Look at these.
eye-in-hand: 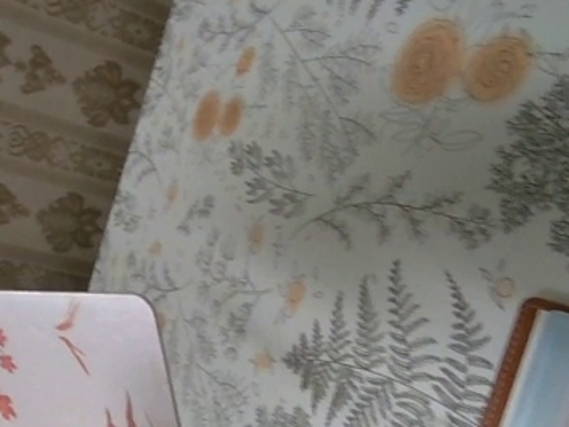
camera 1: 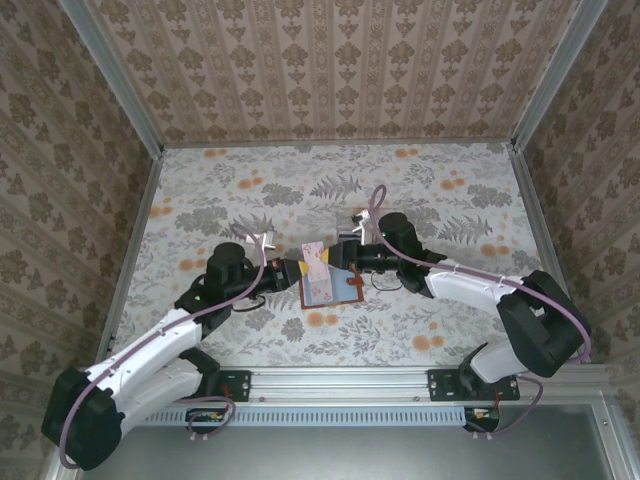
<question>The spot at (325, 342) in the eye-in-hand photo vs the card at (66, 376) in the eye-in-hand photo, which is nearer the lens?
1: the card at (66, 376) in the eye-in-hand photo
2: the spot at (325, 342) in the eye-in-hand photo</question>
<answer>1: the card at (66, 376) in the eye-in-hand photo</answer>
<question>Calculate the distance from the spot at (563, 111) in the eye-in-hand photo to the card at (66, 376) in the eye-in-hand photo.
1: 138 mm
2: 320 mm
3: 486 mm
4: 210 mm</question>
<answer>4: 210 mm</answer>
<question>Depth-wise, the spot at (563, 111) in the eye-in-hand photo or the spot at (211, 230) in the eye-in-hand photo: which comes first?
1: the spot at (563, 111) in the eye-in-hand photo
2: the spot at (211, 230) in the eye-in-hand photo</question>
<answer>1: the spot at (563, 111) in the eye-in-hand photo</answer>
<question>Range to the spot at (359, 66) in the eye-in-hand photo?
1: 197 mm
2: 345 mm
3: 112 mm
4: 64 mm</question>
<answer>2: 345 mm</answer>
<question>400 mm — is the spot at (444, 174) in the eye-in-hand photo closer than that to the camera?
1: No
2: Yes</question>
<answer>2: Yes</answer>
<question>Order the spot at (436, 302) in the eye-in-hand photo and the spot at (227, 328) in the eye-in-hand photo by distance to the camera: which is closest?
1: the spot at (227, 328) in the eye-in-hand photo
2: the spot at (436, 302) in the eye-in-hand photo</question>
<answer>2: the spot at (436, 302) in the eye-in-hand photo</answer>
